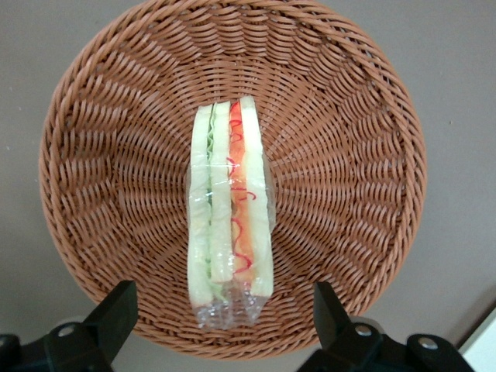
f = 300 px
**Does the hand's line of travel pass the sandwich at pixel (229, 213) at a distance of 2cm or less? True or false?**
False

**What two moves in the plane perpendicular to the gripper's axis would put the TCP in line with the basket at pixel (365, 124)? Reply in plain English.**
Shift 10.5cm to the right and 9.1cm up.

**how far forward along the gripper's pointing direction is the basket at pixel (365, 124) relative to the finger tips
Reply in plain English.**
That'd be 9.2cm.

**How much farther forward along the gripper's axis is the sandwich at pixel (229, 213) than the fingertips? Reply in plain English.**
2.6cm or so.

